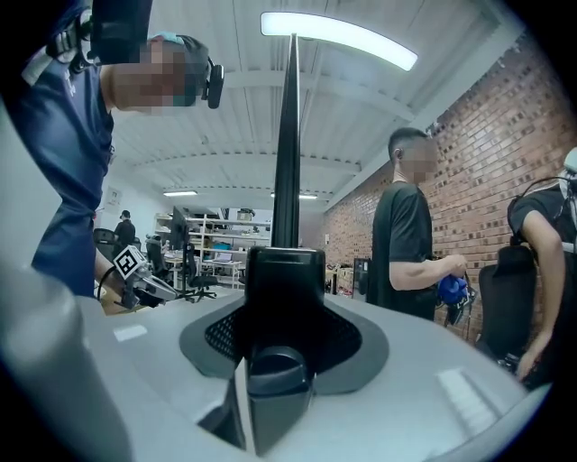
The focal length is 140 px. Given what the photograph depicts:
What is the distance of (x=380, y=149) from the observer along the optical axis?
1657 mm

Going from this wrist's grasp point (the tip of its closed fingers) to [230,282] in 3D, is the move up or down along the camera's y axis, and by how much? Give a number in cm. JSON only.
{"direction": "down", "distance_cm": 113.5}

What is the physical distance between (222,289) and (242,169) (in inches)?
95.75

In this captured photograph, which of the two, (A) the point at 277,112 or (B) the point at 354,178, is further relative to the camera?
(B) the point at 354,178

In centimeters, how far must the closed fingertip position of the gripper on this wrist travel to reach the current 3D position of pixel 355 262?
175.4

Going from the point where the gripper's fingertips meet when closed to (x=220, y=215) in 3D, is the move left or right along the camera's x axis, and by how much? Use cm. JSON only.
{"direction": "left", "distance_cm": 211.6}

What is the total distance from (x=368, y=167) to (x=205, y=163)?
2793 millimetres

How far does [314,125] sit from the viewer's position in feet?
4.805

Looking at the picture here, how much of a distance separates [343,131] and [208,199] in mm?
3411

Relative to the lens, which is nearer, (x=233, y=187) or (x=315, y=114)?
(x=315, y=114)

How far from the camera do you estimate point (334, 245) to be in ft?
8.980

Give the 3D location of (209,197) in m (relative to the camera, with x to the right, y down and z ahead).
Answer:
(-2.093, -0.846, 3.283)

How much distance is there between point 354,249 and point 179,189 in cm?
412.8

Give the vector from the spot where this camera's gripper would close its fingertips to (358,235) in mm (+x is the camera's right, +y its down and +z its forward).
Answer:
(1122, 44, 1923)

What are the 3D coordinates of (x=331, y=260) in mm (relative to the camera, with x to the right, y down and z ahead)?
(921, 673, 2809)

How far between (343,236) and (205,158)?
112.88 inches

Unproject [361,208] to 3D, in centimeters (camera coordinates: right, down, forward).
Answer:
(116.7, -32.3, 202.5)

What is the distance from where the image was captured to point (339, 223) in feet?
8.781

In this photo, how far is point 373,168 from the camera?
173.3 cm

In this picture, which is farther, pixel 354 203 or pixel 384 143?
pixel 354 203

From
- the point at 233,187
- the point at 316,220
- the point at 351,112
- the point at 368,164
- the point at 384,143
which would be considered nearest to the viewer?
the point at 351,112

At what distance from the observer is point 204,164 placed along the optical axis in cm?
215.0

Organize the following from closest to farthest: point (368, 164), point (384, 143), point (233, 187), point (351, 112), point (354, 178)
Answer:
point (351, 112) < point (384, 143) < point (368, 164) < point (354, 178) < point (233, 187)

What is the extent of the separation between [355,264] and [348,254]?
67.4 centimetres

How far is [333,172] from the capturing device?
232.6 centimetres

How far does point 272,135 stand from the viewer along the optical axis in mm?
1661

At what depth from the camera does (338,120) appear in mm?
1336
